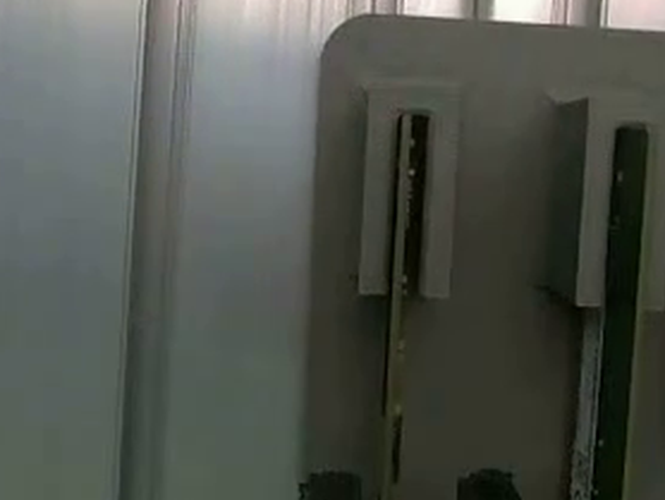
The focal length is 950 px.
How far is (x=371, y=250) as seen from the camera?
0.16 m

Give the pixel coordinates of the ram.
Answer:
(400, 391)

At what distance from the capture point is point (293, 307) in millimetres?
186

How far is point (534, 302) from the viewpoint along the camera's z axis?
177 mm

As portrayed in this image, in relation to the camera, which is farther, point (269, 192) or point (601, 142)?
point (269, 192)

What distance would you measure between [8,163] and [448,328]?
9.2 cm

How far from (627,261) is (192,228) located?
0.271 feet

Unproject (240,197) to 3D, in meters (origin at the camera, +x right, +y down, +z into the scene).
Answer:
(-0.018, -0.010, 0.185)

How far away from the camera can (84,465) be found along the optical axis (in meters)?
0.19

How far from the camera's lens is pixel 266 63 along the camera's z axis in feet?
0.60

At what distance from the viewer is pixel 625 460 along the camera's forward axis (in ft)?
0.51

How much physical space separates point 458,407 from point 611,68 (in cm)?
7.0

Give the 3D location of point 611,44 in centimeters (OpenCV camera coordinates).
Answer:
(5.3, -3.9, 17.4)

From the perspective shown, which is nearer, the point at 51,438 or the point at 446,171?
the point at 446,171

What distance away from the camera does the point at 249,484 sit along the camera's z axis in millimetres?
190

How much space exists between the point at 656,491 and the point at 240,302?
8.8 cm

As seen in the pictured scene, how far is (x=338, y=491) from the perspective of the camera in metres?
0.14
